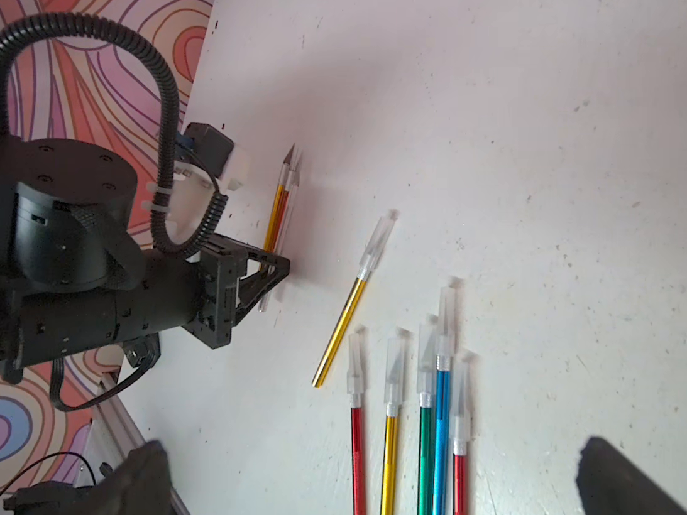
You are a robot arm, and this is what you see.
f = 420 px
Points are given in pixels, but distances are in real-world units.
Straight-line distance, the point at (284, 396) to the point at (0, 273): 0.232 m.
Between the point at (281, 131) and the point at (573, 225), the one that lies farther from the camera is the point at (281, 131).
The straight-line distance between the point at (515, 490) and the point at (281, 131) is 0.387 m.
